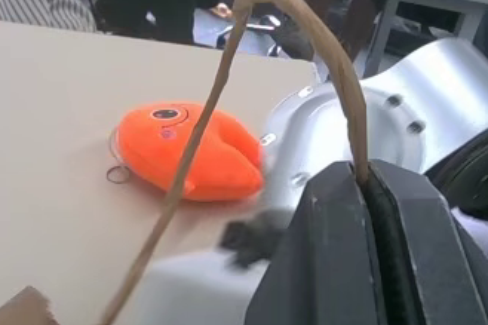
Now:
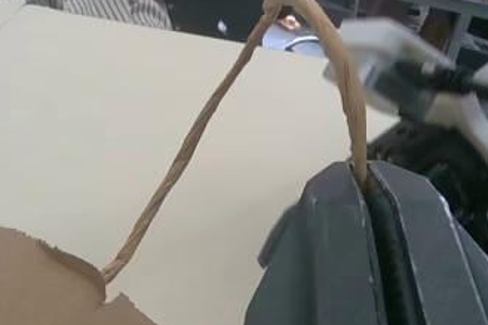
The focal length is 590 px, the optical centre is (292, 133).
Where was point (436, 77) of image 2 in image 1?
moved
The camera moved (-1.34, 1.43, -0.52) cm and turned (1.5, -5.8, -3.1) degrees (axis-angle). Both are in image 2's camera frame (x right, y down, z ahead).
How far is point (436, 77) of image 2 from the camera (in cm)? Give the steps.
In image 1: it moved, so can't triangulate
Depth ~ 25.7 cm
